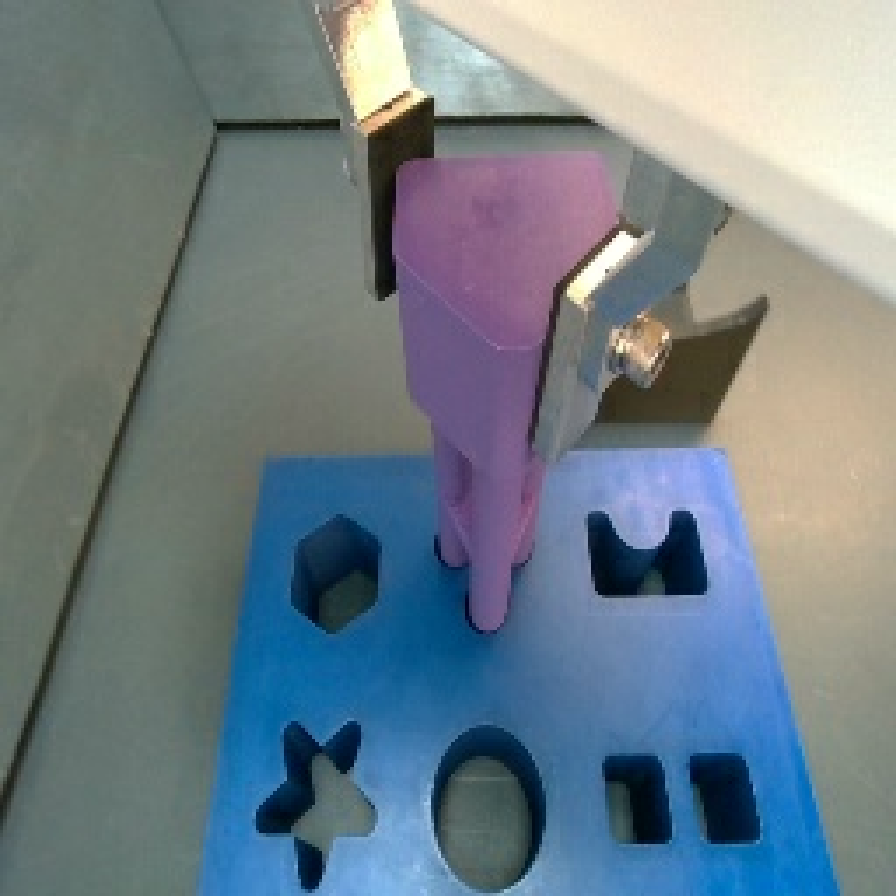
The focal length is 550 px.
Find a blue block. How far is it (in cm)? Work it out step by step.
Pixel: (589, 684)
Opposite edges: (232, 673), (778, 673)
Span in the image = 778 - 232 = 546 px
Actual span ≈ 22.2 cm
Distance from the camera = focal length · actual span / span in the image = 550 · 22.2 / 546 = 22.4 cm
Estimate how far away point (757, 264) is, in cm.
38.5
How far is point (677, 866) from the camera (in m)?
0.193
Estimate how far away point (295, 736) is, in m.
0.227
